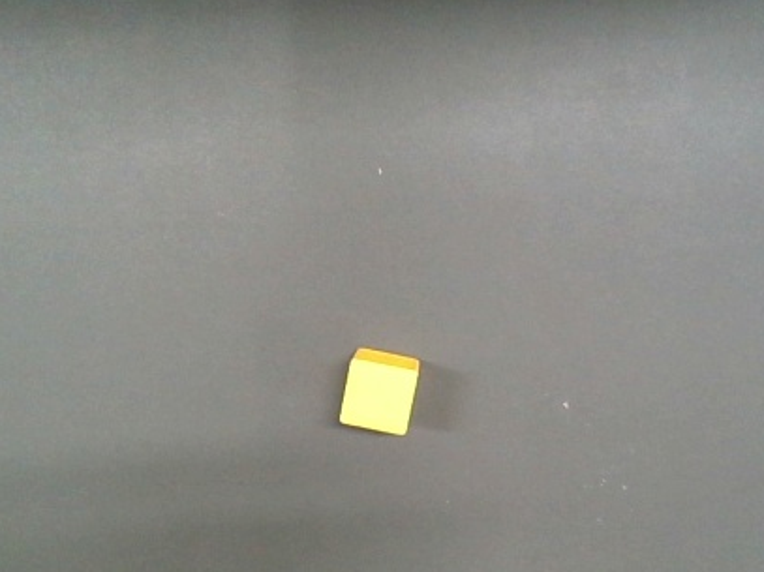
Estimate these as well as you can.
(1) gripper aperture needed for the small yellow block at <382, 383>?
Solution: Around 5 centimetres.
